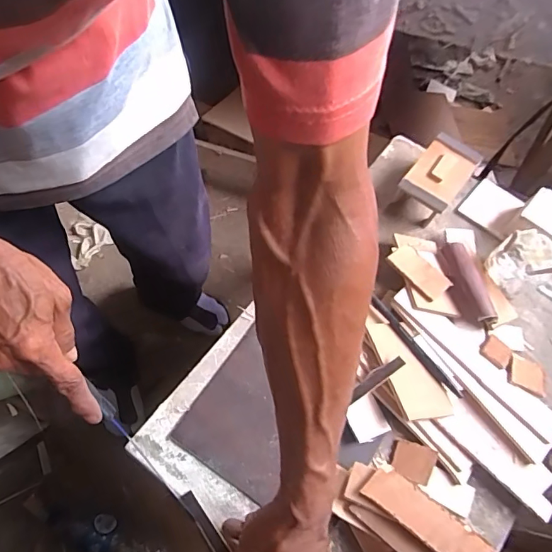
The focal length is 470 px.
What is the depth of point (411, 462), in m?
0.472
